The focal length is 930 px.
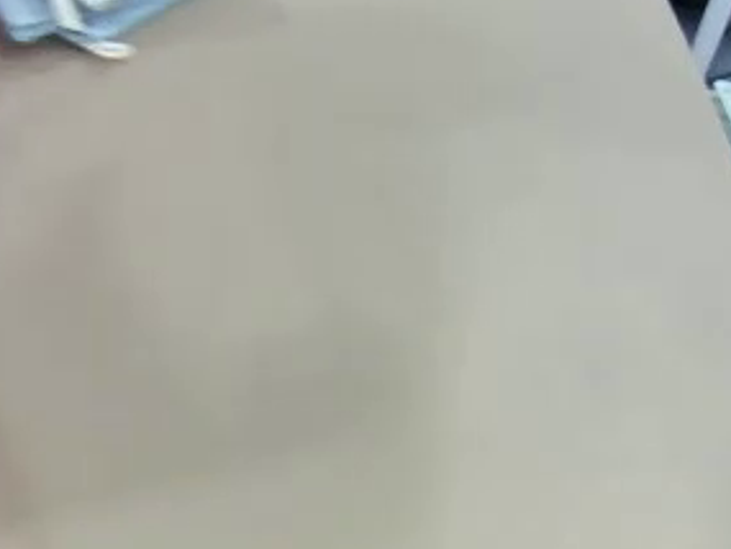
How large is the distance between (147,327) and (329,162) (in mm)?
174

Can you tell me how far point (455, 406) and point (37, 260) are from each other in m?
0.255

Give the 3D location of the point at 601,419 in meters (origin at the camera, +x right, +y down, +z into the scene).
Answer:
(0.131, 0.076, 0.497)

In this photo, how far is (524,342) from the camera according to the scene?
1.724ft

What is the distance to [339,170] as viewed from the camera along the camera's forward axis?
1.968 feet

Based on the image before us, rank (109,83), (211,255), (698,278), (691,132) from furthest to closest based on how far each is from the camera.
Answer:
(691,132)
(109,83)
(698,278)
(211,255)

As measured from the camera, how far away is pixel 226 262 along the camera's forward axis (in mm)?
536

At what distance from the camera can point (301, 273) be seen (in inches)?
21.19

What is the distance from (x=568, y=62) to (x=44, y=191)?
41.1 centimetres

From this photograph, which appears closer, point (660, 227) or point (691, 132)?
point (660, 227)

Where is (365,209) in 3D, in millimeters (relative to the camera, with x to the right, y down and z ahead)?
(0, -41, 580)

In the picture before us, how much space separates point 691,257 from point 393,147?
0.209m

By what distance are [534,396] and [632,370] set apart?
0.067 m

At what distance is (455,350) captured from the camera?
51.4 cm

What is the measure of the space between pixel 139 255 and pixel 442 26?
1.091ft

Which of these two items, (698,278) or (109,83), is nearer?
(698,278)

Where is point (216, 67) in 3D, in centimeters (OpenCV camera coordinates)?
(-10.4, -15.2, 66.1)

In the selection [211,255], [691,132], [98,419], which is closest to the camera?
[98,419]

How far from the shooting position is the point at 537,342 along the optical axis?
52.7 cm

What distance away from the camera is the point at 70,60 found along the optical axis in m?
0.656

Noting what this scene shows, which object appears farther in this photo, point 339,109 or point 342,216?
point 339,109

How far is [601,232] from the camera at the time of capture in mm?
595

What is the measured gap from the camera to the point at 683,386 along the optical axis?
521 millimetres
